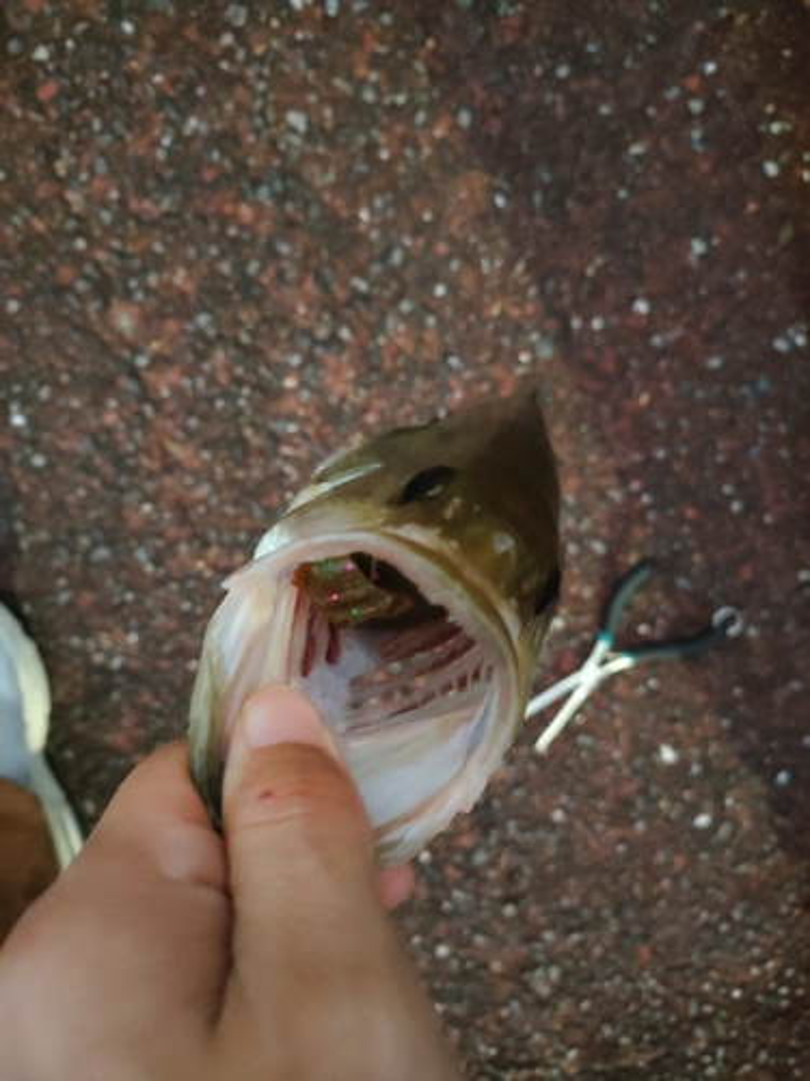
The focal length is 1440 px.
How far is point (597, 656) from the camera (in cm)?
85.8
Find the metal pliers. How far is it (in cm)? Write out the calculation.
Pixel: (629, 656)
Opposite edges: (525, 714), (735, 608)
Size in pixels = sqrt((735 - 525)^2 + (714 - 608)^2) = 235 px
True size: about 14.0 cm
Distance = focal length * true size / size in pixels = 1440 * 14.0 / 235 = 85.8 cm
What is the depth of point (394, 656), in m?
0.608
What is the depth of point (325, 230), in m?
0.842
